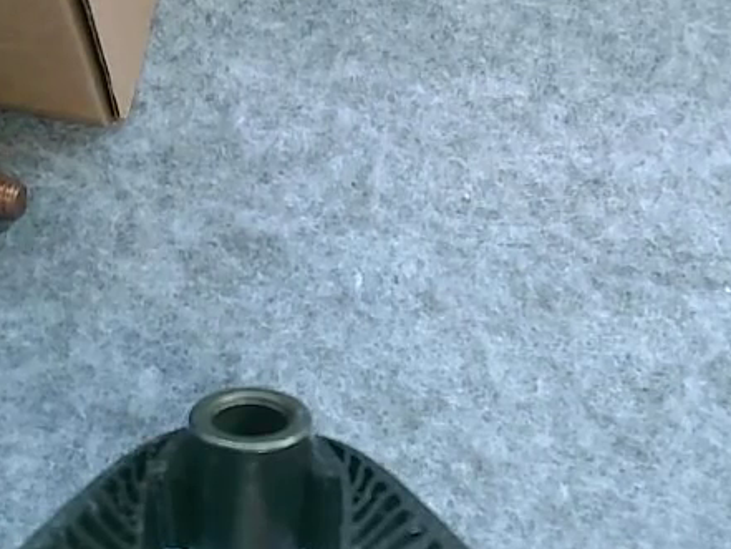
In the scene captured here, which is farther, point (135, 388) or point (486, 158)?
point (486, 158)

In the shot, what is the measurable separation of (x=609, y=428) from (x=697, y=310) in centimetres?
3.5

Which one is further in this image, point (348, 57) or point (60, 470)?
point (348, 57)

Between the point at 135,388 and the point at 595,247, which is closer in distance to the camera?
the point at 135,388

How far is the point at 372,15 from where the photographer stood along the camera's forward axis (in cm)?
18.8

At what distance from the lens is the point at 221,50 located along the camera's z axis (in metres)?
0.179

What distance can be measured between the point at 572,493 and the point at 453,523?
25mm

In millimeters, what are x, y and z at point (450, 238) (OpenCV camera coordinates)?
(19, -8, 169)

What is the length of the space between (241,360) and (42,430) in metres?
0.041

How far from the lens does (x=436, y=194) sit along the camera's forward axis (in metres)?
0.173

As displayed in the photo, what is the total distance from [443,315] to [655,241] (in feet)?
0.174

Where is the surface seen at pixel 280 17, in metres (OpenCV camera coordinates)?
(-0.020, -0.062, 0.185)

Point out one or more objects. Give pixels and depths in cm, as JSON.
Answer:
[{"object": "gripped sleeve", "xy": [246, 501], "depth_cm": 10.6}]

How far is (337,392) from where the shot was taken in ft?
0.503

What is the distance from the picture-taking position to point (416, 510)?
0.337ft

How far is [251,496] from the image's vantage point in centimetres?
10.6

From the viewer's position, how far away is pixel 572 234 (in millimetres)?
174

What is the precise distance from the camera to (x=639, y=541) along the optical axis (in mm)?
152
